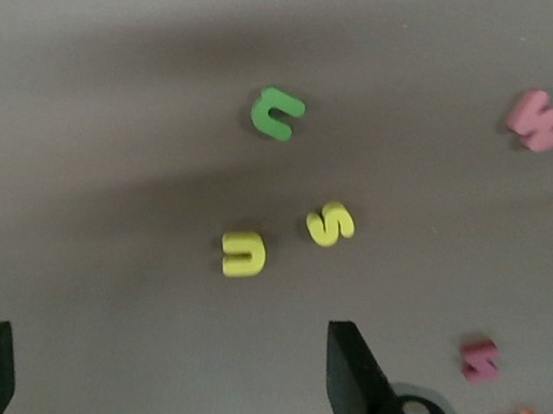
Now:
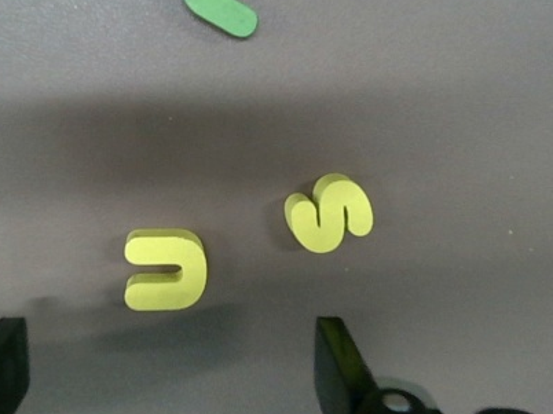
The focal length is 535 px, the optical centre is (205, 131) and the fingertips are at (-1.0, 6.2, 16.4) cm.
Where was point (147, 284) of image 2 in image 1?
[233, 263]
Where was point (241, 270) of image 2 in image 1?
[283, 253]
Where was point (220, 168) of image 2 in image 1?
[272, 201]
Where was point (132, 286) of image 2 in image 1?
[226, 264]
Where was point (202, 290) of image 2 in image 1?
[262, 266]
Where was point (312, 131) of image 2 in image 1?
[322, 179]
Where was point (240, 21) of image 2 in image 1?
[283, 133]
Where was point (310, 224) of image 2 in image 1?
[320, 231]
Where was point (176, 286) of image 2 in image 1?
[249, 264]
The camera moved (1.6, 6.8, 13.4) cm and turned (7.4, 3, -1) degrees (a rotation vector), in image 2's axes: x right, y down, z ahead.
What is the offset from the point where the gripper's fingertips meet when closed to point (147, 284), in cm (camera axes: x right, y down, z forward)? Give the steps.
In image 1: (233, 263)
Lens distortion: small
With the camera's turn undone = (233, 263) rotated by (-7.4, -3, 1) degrees = (202, 339)
Shift in x = 202 - 147 = 55 px
Pixels from centre = 202 - 205 = -3 px
Depth = (focal length × move right - pixels from centre × move ahead) / shift = (535 × 1.6 - (-3) × 13.4) / 55 = (856 - (-40.2)) / 55 = 896.2 / 55 = 16.3 cm
Right of the camera = (x - centre x) × depth / focal length = (147 - 205) × 16.3 / 535 = -1.8 cm
Down from the camera = (y - centre y) × depth / focal length = (284 - 131) × 16.3 / 535 = 4.7 cm
From the fingertips = (right, down, depth) - fingertips = (-1.8, 4.7, 16.3) - (-1.0, 6.2, 16.4) = (-0.8, -1.5, -0.1) cm
Between the fingers? maybe
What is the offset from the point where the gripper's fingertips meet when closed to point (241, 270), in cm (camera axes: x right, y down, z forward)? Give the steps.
In image 1: (283, 253)
Lens distortion: small
With the camera's turn undone = (283, 253) rotated by (-7.4, -3, 1) degrees = (254, 328)
Shift in y = 328 - 270 = 58 px
Pixels from centre = 328 - 131 = 197 px
Depth = (focal length × move down - pixels from centre × move ahead) / shift = (535 × 6.8 - 197 × 13.4) / 58 = (3638 - 2639.8) / 58 = 998.2 / 58 = 17.2 cm
Right of the camera = (x - centre x) × depth / focal length = (241 - 205) × 17.2 / 535 = 1.2 cm
Down from the camera = (y - centre y) × depth / focal length = (270 - 131) × 17.2 / 535 = 4.5 cm
From the fingertips = (right, down, depth) - fingertips = (1.2, 4.5, 17.2) - (-1.0, 6.2, 16.4) = (2.2, -1.7, 0.8) cm
Between the fingers? maybe
